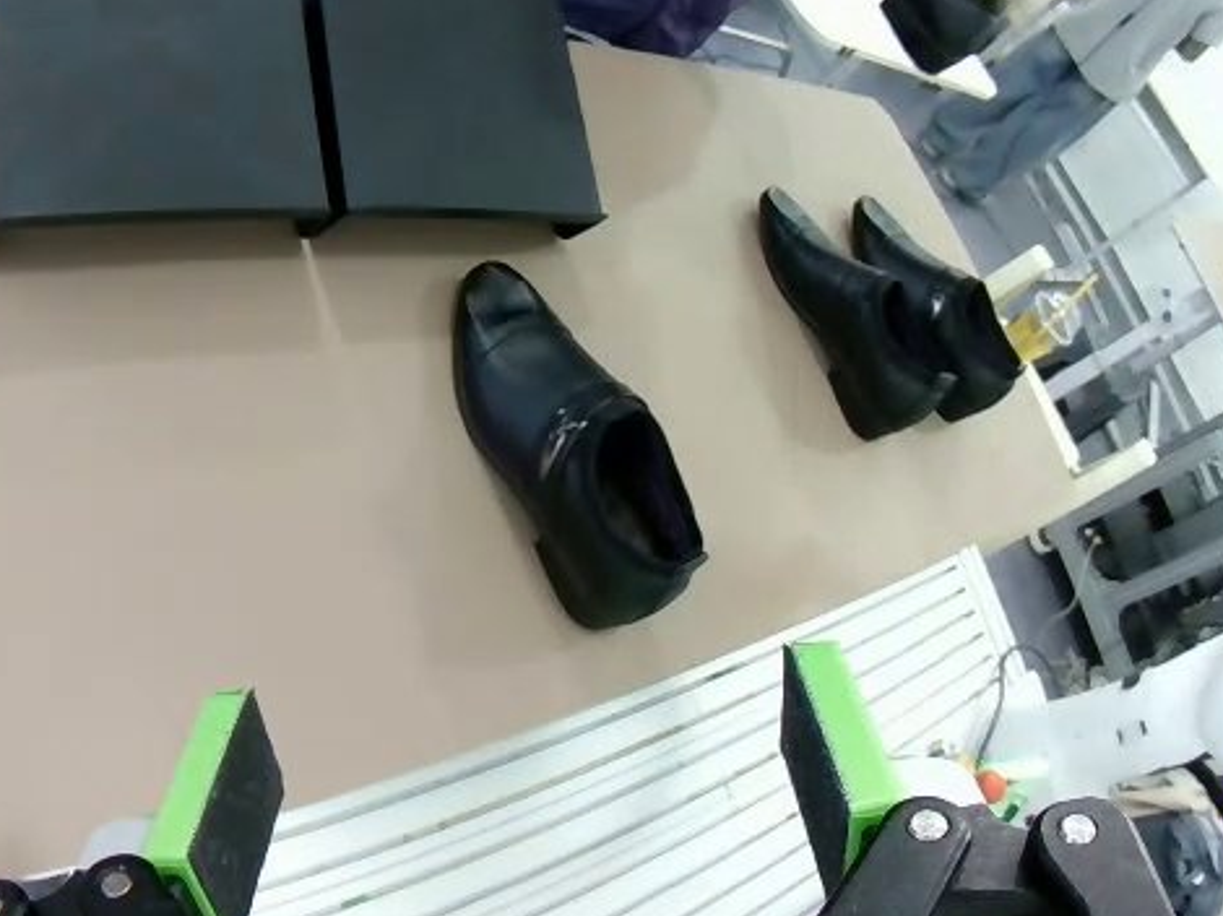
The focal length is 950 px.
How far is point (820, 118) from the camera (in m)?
1.085
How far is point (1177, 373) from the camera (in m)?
3.288
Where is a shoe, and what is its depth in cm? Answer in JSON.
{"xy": [573, 443], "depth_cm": 56.9}
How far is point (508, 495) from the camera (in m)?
0.633
